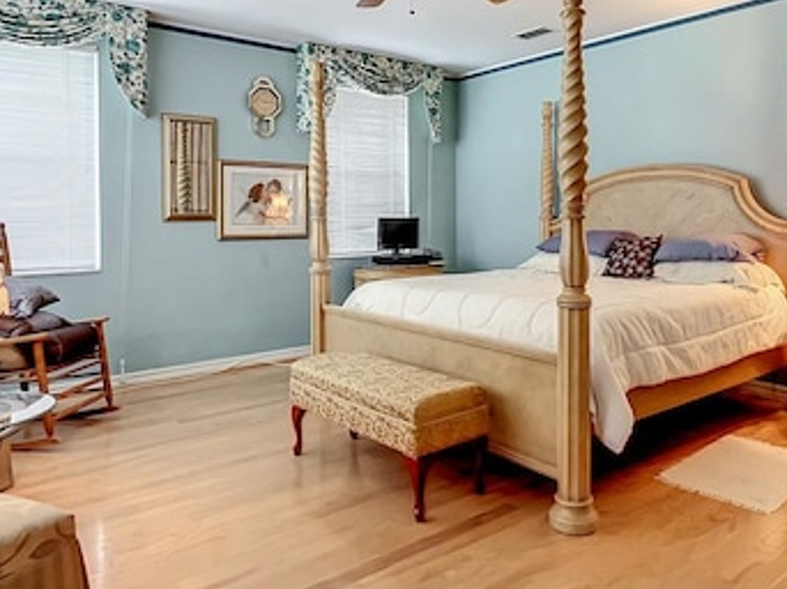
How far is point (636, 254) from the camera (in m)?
4.199
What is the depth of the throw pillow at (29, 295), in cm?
372.1
